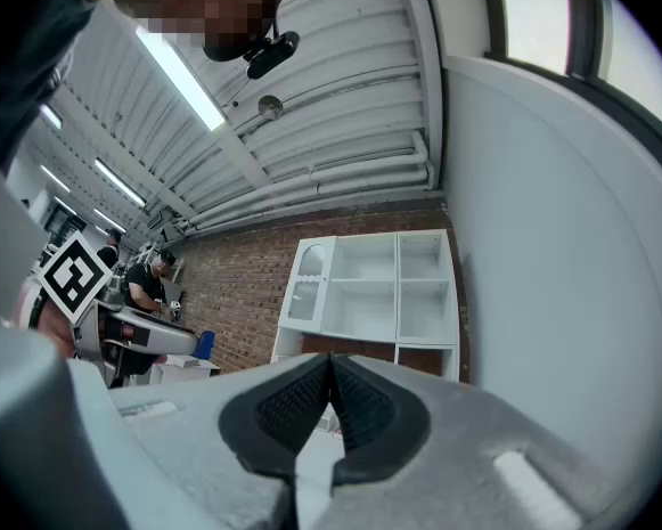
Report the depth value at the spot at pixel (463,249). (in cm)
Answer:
106.1 cm.
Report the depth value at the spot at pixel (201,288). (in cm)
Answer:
206.0 cm.
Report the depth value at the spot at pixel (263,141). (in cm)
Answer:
156.6 cm.
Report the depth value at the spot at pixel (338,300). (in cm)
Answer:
117.9 cm.
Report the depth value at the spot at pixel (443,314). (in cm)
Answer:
88.5 cm.
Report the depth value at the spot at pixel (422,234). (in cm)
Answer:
97.7 cm.
